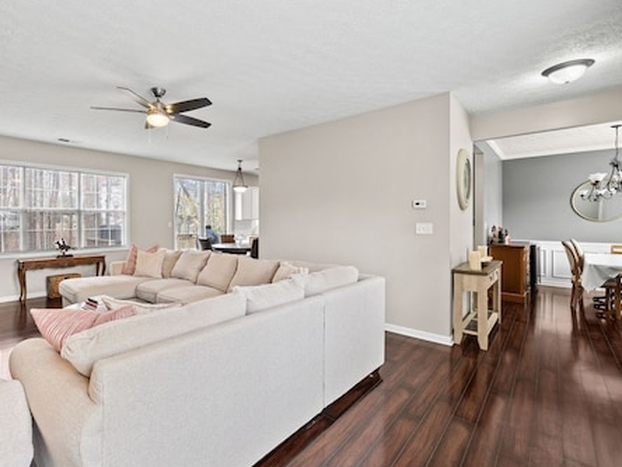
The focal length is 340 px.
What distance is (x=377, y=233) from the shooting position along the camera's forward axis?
13.6 ft

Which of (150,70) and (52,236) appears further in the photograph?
(52,236)

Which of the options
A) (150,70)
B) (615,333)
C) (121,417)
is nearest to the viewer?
(121,417)

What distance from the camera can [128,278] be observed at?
13.1ft

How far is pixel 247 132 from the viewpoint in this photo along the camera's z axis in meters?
4.81

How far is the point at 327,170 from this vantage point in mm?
4498

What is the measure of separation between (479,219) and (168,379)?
5.73 m

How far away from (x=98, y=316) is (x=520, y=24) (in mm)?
3091

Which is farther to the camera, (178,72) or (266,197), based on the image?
(266,197)

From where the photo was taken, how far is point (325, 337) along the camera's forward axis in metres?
2.19

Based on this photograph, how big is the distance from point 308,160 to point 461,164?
180 centimetres

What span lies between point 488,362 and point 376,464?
1.88m

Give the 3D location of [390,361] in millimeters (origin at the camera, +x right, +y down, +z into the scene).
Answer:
(664, 1140, 3199)

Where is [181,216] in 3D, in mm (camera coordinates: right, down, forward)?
(-2924, -373, 7182)

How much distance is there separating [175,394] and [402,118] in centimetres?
360

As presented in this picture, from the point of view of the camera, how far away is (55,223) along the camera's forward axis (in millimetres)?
5137

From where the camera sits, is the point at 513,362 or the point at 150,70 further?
the point at 513,362

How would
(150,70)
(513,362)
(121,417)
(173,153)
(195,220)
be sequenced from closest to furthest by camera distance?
(121,417) → (150,70) → (513,362) → (173,153) → (195,220)

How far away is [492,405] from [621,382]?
4.06 ft

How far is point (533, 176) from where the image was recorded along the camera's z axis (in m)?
7.50

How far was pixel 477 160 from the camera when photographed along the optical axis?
5.74 meters

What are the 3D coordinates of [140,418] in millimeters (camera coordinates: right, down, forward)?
(-603, 650, 1112)

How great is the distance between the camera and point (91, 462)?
38.1 inches
